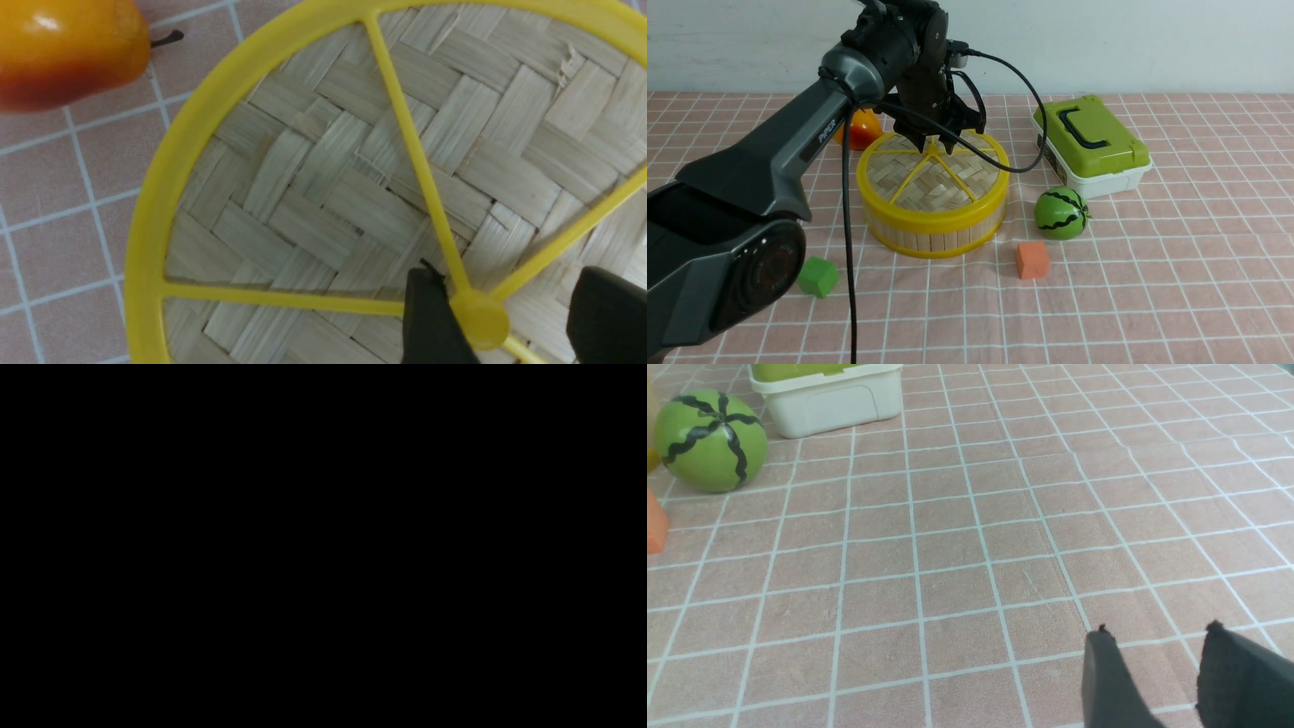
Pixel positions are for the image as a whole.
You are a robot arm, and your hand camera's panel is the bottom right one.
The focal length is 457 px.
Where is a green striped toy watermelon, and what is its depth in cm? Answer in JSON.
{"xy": [710, 439], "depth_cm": 33.2}
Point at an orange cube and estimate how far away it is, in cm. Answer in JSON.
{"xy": [655, 525], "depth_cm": 32.0}
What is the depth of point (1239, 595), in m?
0.263
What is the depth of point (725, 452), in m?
0.341
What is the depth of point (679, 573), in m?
0.319
